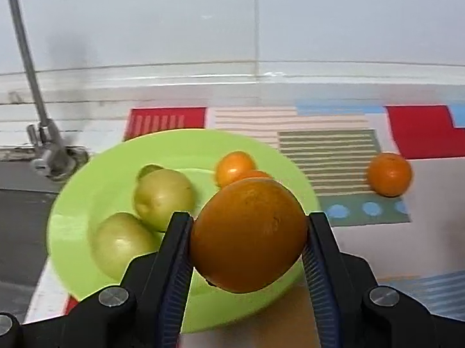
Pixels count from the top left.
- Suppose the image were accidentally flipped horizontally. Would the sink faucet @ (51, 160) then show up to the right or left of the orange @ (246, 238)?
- Right
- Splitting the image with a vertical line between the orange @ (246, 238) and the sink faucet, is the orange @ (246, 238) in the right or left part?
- Right
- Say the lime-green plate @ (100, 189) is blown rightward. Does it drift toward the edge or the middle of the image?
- The middle
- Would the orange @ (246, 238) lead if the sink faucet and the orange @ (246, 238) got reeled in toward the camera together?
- Yes
